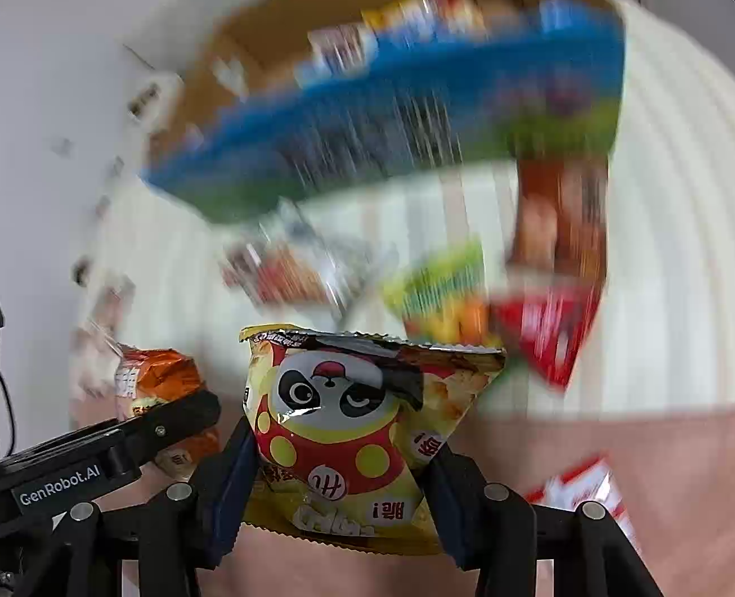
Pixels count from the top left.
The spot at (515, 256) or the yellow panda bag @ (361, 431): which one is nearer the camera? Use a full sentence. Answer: Between the yellow panda bag @ (361, 431) and the spot at (515, 256), the nearer to the camera turns out to be the yellow panda bag @ (361, 431).
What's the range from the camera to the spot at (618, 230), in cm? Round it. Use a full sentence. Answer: The spot at (618, 230) lies at roughly 17 centimetres from the camera.
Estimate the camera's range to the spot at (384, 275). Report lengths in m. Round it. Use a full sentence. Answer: Measured from the camera, the spot at (384, 275) is 0.24 metres away.
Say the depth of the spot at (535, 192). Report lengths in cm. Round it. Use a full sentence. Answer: The camera sees the spot at (535, 192) at a depth of 20 centimetres.
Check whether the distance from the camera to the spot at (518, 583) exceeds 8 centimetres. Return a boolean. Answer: False
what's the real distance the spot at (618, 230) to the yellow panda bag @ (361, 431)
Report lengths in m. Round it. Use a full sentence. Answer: Taking depth into account, the spot at (618, 230) and the yellow panda bag @ (361, 431) are 0.20 metres apart.
